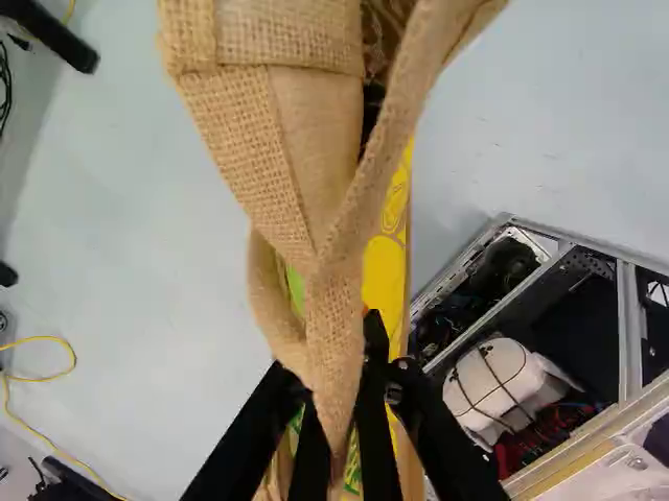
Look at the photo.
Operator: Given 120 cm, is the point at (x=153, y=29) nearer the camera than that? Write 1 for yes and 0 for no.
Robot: 1
